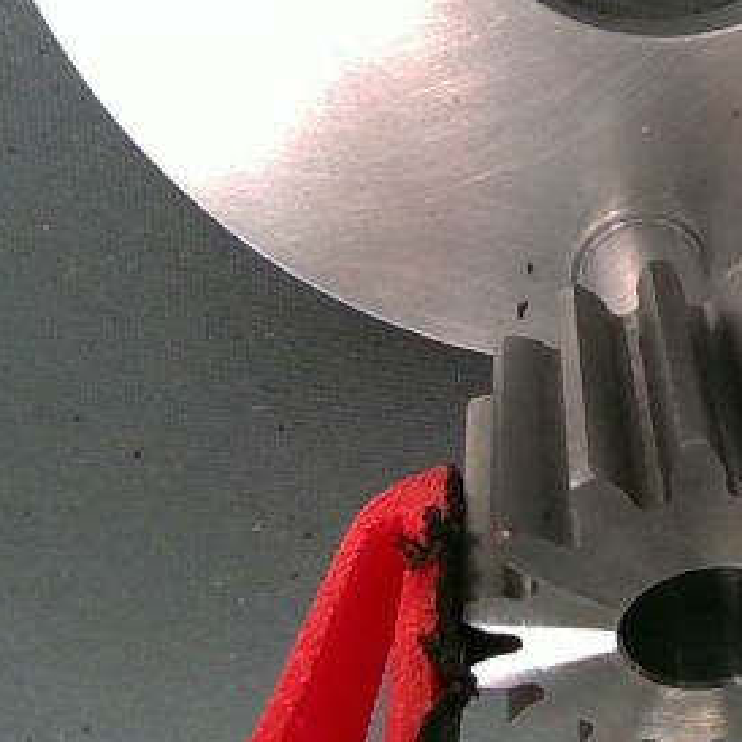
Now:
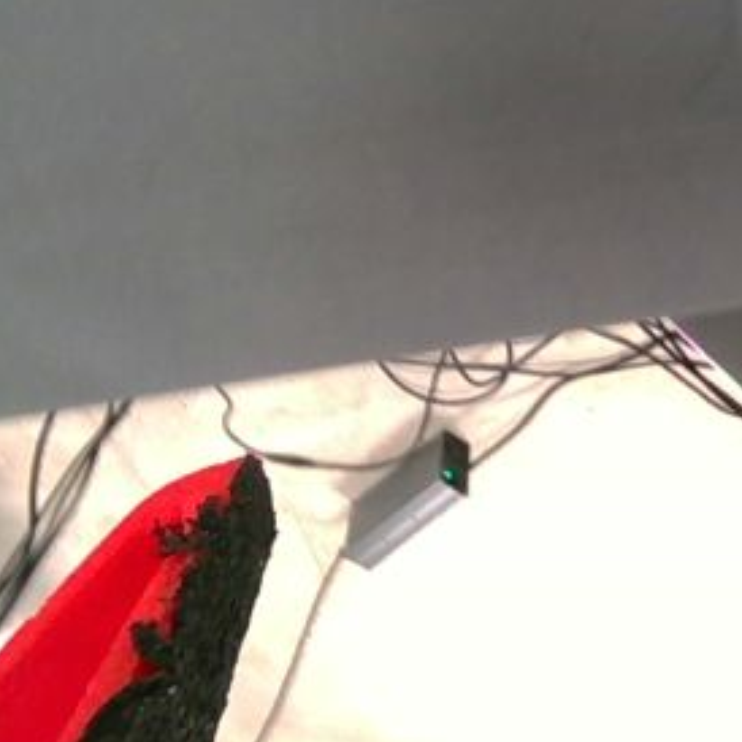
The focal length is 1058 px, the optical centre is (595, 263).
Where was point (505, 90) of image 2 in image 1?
out of view
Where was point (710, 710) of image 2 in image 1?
out of view
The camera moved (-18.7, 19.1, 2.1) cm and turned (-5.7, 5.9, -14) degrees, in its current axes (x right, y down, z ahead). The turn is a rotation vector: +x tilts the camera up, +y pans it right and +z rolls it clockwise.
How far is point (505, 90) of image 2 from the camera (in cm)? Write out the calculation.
In image 1: out of view, so can't triangulate
Depth ≈ 21.4 cm
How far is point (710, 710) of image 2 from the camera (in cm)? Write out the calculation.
In image 1: out of view, so can't triangulate
Depth ≈ 182.0 cm
